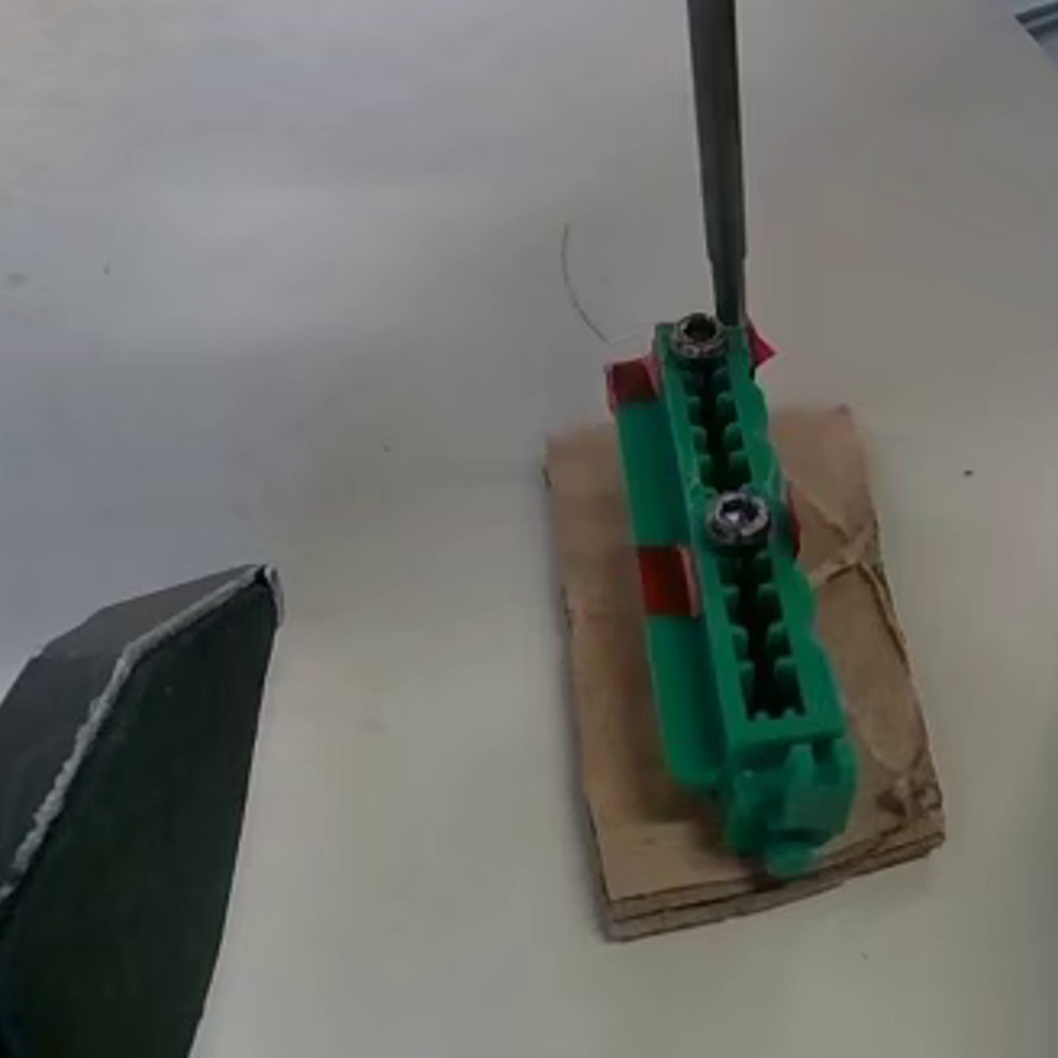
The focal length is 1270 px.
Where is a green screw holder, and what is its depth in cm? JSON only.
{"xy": [753, 724], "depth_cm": 8.9}
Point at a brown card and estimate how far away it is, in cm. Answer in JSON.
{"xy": [666, 878], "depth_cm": 9.5}
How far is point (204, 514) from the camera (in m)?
0.122
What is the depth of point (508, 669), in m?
0.110
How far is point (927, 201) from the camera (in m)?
0.149
